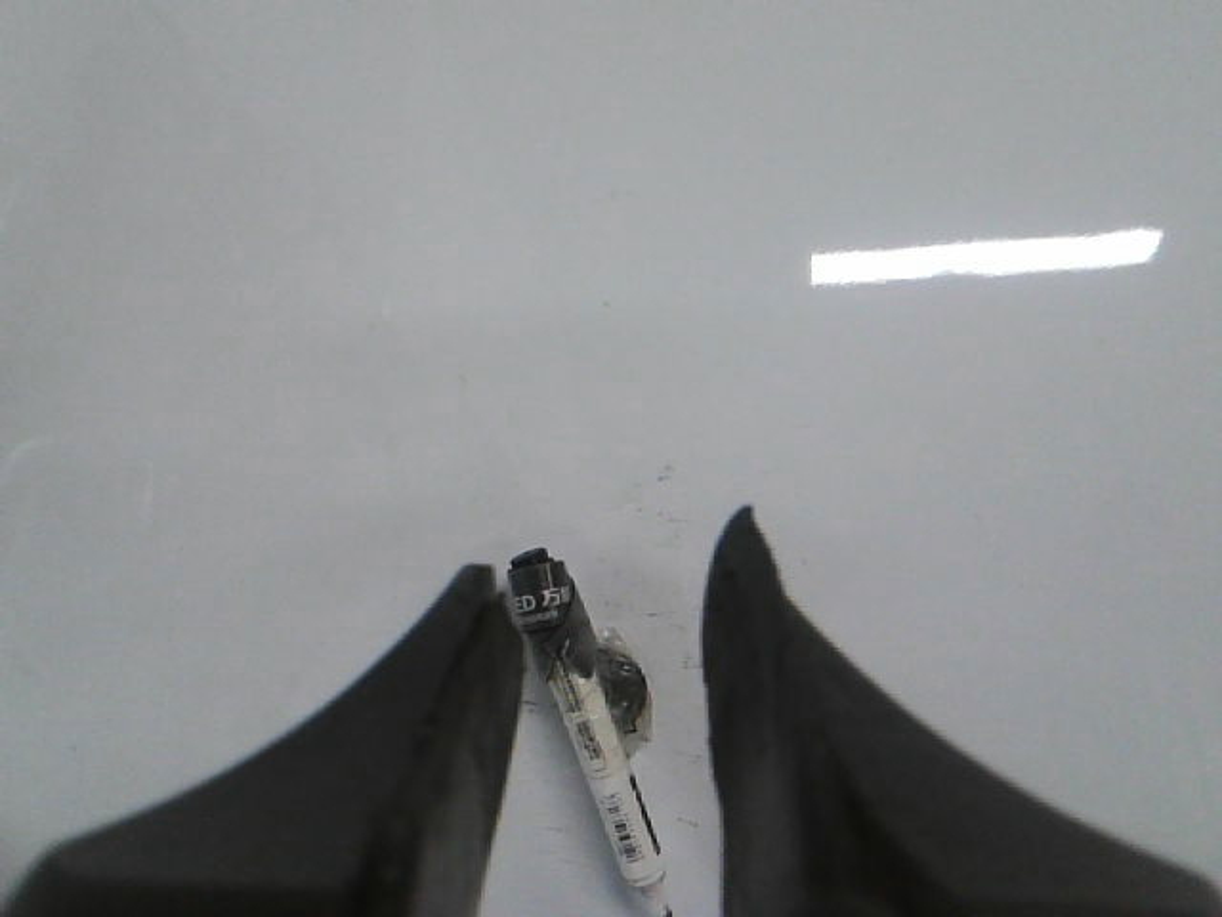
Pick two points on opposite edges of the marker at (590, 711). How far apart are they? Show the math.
Real size ≈ 12.4 cm
Edge pixels: (523, 555), (663, 881)
Size in pixels = √((663 - 523)² + (881 - 555)²) = 355 px
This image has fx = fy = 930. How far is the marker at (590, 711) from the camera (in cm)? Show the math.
Distance = focal length · real size / size in pixels = 930 · 12.4 / 355 = 32.5 cm
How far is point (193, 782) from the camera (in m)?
0.346
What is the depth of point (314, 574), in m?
0.335
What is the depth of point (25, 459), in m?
0.345
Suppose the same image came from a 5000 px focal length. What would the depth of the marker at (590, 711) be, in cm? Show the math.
Distance = focal length · real size / size in pixels = 5000 · 12.4 / 355 = 174.6 cm
